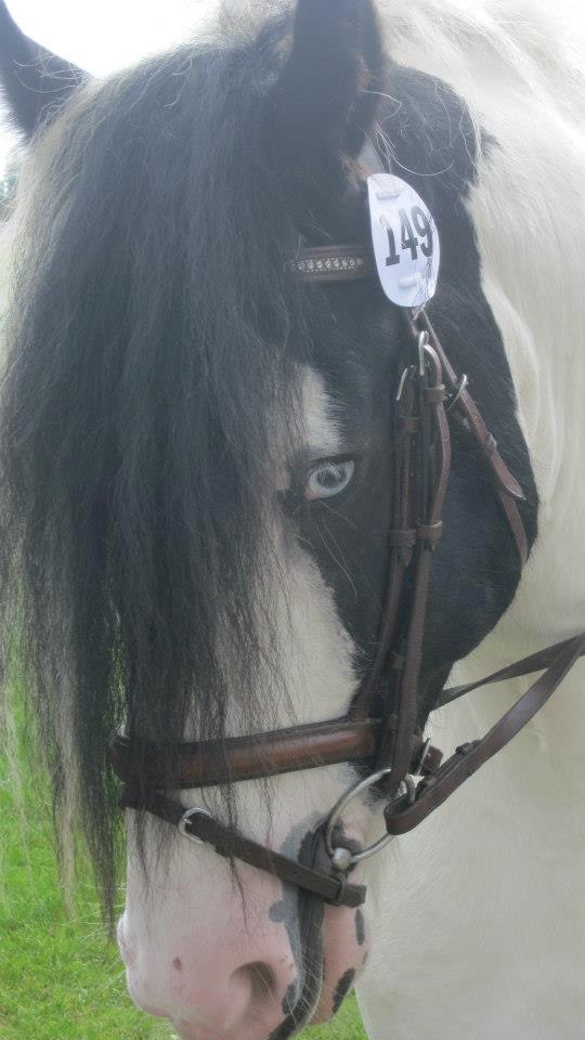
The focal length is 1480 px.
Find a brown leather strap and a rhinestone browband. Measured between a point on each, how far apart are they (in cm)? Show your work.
Brown leather strap: pixel (425, 555), depth ≈ 103.0 cm
Rhinestone browband: pixel (333, 263), depth ≈ 98.9 cm
Difference in the image plane ≈ 20.7 cm
Depth difference = 103.0 − 98.9 = 4.1 cm
Total distance = √(difference in the image plane² + depth difference²) = √(20.7² + 4.1²) = 21.1 cm
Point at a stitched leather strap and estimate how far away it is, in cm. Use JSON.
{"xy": [256, 754], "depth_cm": 96.9}
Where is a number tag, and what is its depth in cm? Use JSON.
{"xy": [403, 241], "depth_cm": 100.9}
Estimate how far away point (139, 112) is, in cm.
98.8
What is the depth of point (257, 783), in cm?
98.9
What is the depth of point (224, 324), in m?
0.925
